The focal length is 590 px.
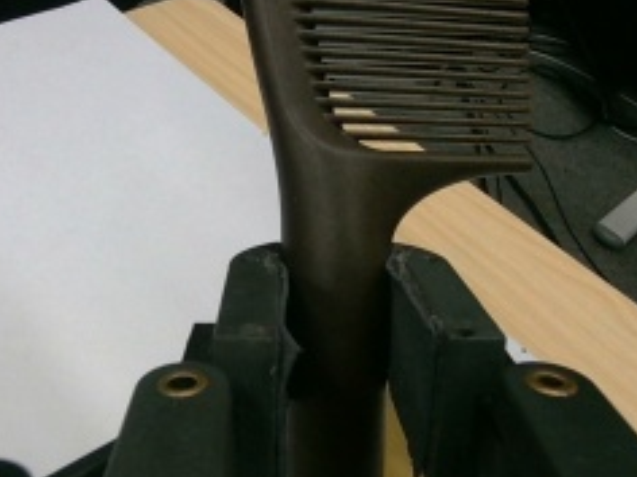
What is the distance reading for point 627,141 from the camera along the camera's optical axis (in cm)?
151.9

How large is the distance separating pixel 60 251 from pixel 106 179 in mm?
56

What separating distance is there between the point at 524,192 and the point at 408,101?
4.407ft

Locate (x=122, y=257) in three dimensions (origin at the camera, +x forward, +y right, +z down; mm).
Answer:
(296, -101, 10)

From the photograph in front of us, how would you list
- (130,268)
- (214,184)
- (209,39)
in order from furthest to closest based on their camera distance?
(209,39) → (214,184) → (130,268)

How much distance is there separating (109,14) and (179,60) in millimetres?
62

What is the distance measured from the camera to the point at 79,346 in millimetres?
260

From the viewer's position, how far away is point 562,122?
1535 millimetres

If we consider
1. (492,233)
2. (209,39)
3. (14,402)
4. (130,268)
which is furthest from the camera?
(209,39)

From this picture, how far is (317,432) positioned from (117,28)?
1.348 feet

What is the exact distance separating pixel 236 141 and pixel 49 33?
0.552 feet

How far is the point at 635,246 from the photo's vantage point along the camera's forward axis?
4.201 feet

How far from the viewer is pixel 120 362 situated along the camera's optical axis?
0.258 meters

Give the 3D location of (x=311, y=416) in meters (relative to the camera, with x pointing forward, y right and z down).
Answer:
(0.089, -0.001, 0.027)

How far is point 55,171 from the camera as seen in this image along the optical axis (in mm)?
327

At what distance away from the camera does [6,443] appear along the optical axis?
0.745 feet

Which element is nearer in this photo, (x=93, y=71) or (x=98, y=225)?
(x=98, y=225)

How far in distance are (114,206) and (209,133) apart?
0.267 ft

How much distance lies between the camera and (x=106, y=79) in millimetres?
387

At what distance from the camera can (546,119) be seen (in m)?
1.532

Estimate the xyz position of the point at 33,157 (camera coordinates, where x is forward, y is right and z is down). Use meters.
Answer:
(0.331, -0.165, -0.047)

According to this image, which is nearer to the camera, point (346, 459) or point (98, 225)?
point (346, 459)
